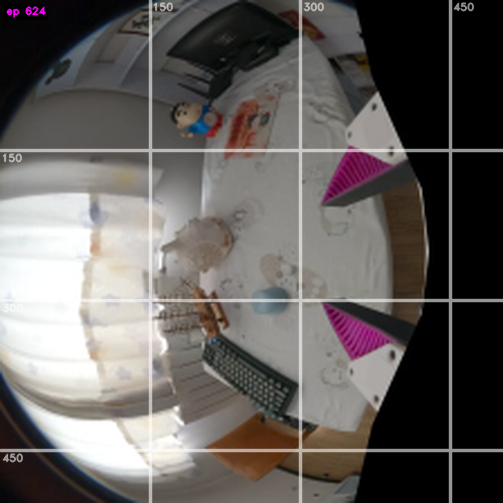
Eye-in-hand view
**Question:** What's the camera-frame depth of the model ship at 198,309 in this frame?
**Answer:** ~566 mm

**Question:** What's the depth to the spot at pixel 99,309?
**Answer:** ~536 mm

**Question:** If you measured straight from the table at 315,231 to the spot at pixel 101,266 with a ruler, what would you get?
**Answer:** ~767 mm

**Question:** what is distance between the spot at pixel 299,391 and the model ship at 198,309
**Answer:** ~377 mm

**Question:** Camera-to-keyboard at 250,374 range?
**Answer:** ~456 mm

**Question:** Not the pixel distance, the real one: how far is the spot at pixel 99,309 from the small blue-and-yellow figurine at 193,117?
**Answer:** ~783 mm

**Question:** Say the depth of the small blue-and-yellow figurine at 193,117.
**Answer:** ~576 mm

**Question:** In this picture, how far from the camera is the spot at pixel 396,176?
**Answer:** ~70 mm

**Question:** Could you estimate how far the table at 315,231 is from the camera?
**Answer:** ~407 mm

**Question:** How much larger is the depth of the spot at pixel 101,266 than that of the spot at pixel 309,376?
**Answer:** ~238 mm

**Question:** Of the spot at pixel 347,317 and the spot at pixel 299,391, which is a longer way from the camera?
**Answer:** The spot at pixel 299,391

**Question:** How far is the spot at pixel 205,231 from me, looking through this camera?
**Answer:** ~549 mm

